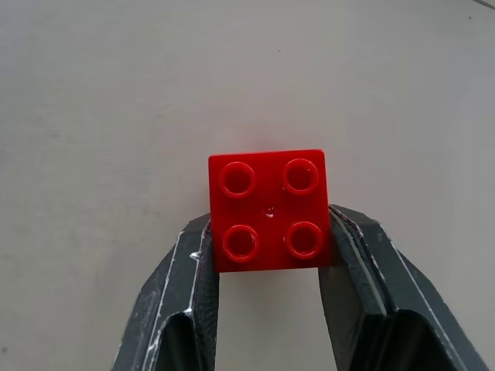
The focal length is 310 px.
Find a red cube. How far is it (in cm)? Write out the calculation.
Pixel: (268, 200)
Edges: (266, 152), (273, 269)
Span in pixels = sqrt((273 - 266)**2 + (269 - 152)**2) = 117 px
Real span ~ 3.2 cm
Depth = focal length * real span / span in pixels = 310 * 3.2 / 117 = 8.5 cm
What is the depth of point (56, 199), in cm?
11.3
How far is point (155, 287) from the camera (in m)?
0.065
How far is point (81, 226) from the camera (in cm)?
11.2
